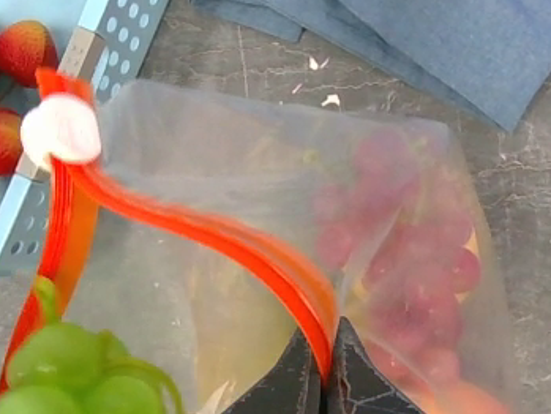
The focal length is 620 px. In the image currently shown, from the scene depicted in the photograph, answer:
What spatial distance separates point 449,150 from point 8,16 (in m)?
0.29

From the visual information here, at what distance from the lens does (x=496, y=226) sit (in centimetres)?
34.3

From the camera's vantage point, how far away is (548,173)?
339 mm

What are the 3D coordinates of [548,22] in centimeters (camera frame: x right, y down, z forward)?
(14.7, -9.9, 32.7)

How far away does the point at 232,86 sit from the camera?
38.6 cm

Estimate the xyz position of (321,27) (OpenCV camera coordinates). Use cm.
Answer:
(2.7, -10.3, 36.4)

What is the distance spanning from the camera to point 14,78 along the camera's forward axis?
391 mm

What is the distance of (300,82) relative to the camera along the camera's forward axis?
0.38 m

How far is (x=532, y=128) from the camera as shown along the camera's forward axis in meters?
0.34

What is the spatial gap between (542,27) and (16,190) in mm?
286

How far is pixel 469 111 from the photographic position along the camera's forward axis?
0.35 m

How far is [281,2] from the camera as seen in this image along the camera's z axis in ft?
1.19

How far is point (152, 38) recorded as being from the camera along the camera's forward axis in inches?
15.59

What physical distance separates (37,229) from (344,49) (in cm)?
20.3

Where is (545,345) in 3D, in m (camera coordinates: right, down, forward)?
(0.152, 0.078, 0.330)
